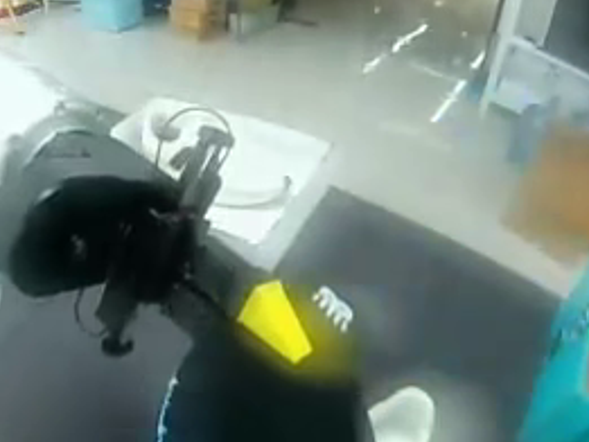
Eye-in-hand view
Depth of the shoe at [398, 429] from the viewer (m)? Leave out the unit.
0.48
Could you tell me how far apart the spot at [271, 370] and the shoe at [398, 429] really are (m)? Leave out the unit.
0.33
Kindly provide the distance between the spot at [174, 231] and the spot at [362, 30]. I need it in m. Leave out the unit.
3.93
Which of the two, the spot at [362, 30] or the spot at [278, 118], is further from the camera?
spot at [362, 30]
What's the camera's distance to the spot at [362, 80] (m)? Leave out the unit.
3.04
How much distance separates the camera from the spot at [438, 104] (m)? Leave out the unit.
2.90
Distance from camera: which is greater, the spot at [522, 161] or the spot at [174, 231]?
spot at [522, 161]
I want to know how far the spot at [271, 370] is from the camera. I need it in m. Leave out the unit.
0.22
